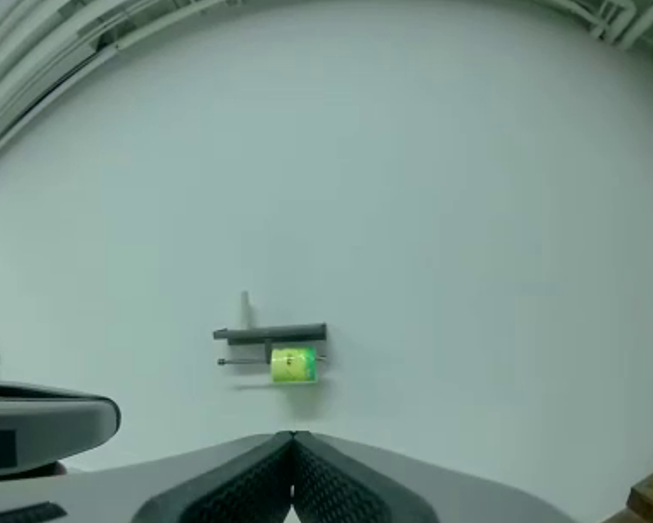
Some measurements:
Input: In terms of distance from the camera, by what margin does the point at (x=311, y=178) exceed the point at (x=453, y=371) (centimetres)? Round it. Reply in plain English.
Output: It's 12 centimeters deeper.
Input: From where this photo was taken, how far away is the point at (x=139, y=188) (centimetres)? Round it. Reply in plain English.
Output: Somewhere near 80 centimeters.
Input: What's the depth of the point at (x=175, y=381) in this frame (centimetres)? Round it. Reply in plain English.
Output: Depth: 67 centimeters.
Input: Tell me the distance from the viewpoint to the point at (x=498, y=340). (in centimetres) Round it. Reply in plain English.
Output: Roughly 66 centimeters.
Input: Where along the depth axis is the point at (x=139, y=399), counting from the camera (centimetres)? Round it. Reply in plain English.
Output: It's about 67 centimeters away.
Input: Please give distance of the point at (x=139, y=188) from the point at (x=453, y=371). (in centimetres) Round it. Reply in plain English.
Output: roughly 119 centimeters
